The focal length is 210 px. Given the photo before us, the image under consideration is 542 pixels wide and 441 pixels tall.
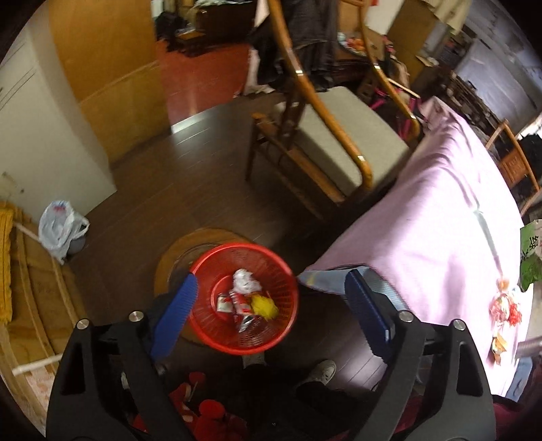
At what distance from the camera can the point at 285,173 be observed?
0.807 meters

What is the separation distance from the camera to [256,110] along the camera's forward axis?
4.700 ft

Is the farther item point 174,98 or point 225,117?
point 174,98

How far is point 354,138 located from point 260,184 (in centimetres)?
57.1

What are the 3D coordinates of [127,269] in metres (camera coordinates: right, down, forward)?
(-0.689, 0.251, 0.807)

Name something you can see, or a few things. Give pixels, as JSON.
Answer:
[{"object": "white plastic bag", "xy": [59, 227]}, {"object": "grey cushion", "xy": [339, 146]}, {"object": "red mesh basket", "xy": [217, 343]}, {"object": "white cabinet", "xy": [44, 136]}]

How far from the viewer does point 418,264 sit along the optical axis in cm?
21.9

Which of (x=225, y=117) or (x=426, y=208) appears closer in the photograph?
(x=426, y=208)

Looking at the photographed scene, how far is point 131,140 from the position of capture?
112.9cm

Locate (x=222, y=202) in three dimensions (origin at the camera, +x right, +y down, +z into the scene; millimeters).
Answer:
(-244, -75, 1035)

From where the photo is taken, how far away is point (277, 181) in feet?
3.720

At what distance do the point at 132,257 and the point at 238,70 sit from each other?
2.121 meters

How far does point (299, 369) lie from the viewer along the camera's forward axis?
0.774m

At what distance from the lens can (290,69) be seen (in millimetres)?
452

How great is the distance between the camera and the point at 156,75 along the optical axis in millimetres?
898

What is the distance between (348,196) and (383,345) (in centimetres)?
58.9

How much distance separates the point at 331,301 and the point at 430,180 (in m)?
0.781

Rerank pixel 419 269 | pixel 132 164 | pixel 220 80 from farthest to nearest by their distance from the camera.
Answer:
pixel 220 80, pixel 132 164, pixel 419 269
